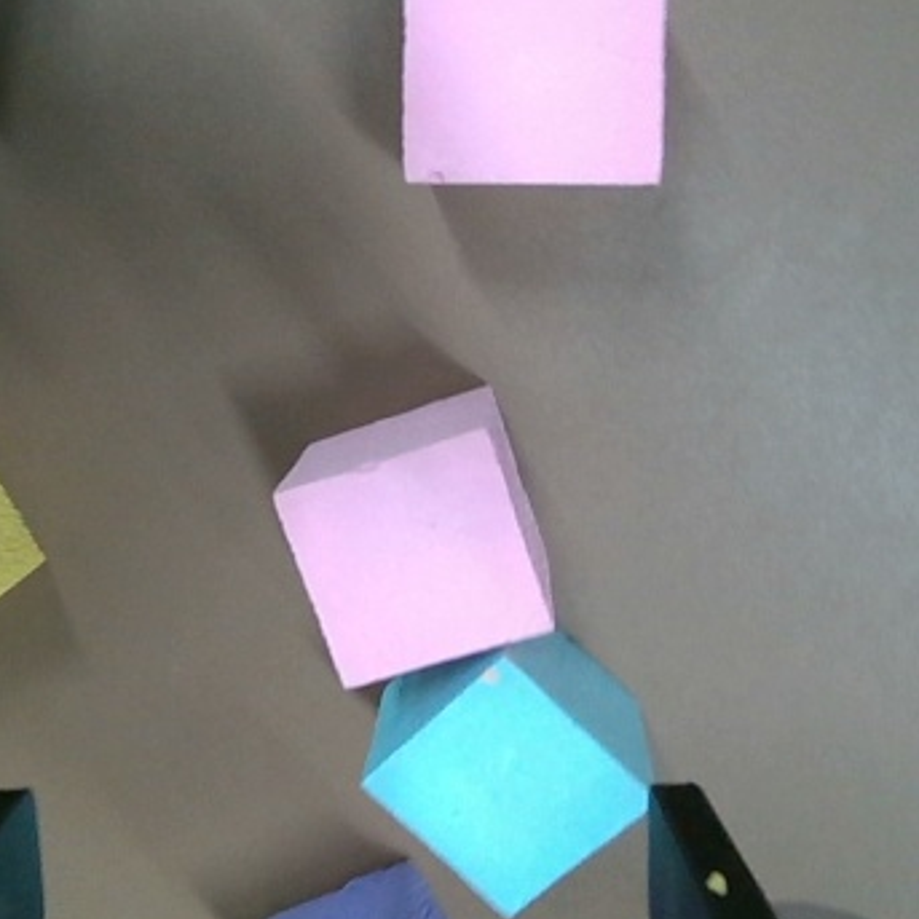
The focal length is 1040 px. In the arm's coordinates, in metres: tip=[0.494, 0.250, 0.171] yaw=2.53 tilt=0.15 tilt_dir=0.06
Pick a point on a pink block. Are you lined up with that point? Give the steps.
Pink block: at (416, 537)
Spot straight below the gripper: (418, 558)
Error right in the image ≈ 0.000 m
Error up in the image ≈ 0.006 m
Image right, in the arm's axes = (cos(yaw), sin(yaw)) = (cos(2.53), sin(2.53)) = (-0.819, 0.574)
Image up, in the arm's axes = (-sin(yaw), cos(yaw)) = (-0.574, -0.819)
Move = error right · image right + error up · image up = 0.000 · (-0.819, 0.574) + 0.006 · (-0.574, -0.819) = (-0.003, -0.005) m
New position = tip + move = (0.494, 0.250) + (-0.003, -0.005) = (0.491, 0.245) m
Distance to move = √((-0.003)² + (-0.005)²) = 0.006 m
Lined up (within 0.02 m)? 0.006 < 0.02, so yes
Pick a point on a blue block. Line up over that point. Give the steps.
Blue block: at (502, 772)
Spot straight below the gripper: (418, 558)
Error right in the image ≈ 0.023 m
Error up in the image ≈ -0.064 m
Image right, in the arm's axes = (cos(yaw), sin(yaw)) = (cos(2.53), sin(2.53)) = (-0.819, 0.574)
Image up, in the arm's axes = (-sin(yaw), cos(yaw)) = (-0.574, -0.819)
Move = error right · image right + error up · image up = 0.023 · (-0.819, 0.574) + (-0.064) · (-0.574, -0.819) = (0.018, 0.066) m
New position = tip + move = (0.494, 0.250) + (0.018, 0.066) = (0.512, 0.316) m
Distance to move = √(0.018² + 0.066²) = 0.068 m
Lined up before the move (within 0.02 m)? 0.068 ≥ 0.02, so no
